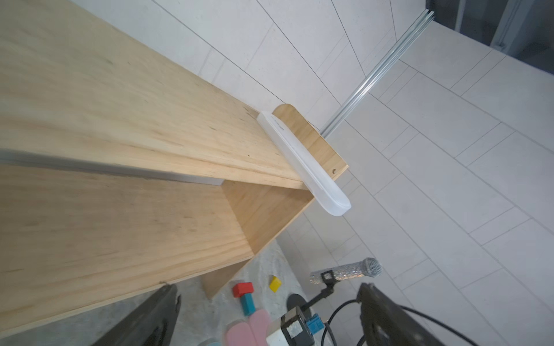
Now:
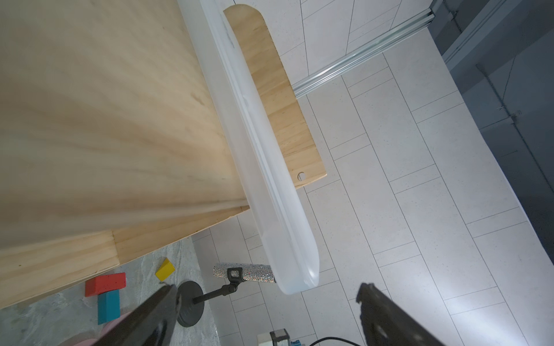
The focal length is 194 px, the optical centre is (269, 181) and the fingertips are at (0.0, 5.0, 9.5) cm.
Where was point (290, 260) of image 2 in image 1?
[327, 200]
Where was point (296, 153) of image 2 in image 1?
[328, 161]
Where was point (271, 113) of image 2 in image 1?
[308, 147]
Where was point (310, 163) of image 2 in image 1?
[337, 163]
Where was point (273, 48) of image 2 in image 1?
[301, 117]
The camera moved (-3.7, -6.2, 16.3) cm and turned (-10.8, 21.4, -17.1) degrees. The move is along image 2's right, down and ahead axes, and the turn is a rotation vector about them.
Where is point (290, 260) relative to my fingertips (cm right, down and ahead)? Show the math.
Match in image 1: (327, 200)
Lens distortion: small
Without the rotation = (327, 200) rotated by (10.8, -21.4, 17.1) degrees = (251, 168)
Parallax in y = 168 - 260 = -92 px
Pixels from centre = 168 - 181 = -13 px
Depth = (focal length · move down - pixels from centre · move ahead) / parallax = (194 · (-6.2) - (-13) · 16.3) / (-92) = (-1202.8 - (-211.9)) / (-92) = -990.9 / (-92) = 10.8 cm
Right of the camera ≈ 1.2 cm
Down from the camera ≈ 4.1 cm
Offset = (right, down, depth) - fingertips = (1.2, 4.1, 10.8) - (0.0, 5.0, 9.5) = (1.2, -0.9, 1.3) cm
Between the fingers? maybe
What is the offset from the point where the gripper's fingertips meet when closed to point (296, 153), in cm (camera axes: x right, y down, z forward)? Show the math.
Match in image 1: (328, 161)
Lens distortion: small
Without the rotation = (328, 161) rotated by (10.8, -21.4, 17.1) degrees = (264, 132)
Parallax in x = 264 - 296 = -32 px
Pixels from centre = 264 - 269 = -5 px
Depth = (focal length · move right - pixels from centre · move ahead) / parallax = (194 · (-3.7) - (-5) · 16.3) / (-32) = (-717.8 - (-81.5)) / (-32) = -636.3 / (-32) = 19.9 cm
Right of the camera ≈ 2.8 cm
Down from the camera ≈ -2.7 cm
Offset = (right, down, depth) - fingertips = (2.8, -2.7, 19.9) - (0.0, 5.0, 9.5) = (2.8, -7.7, 10.4) cm
Between the fingers? no
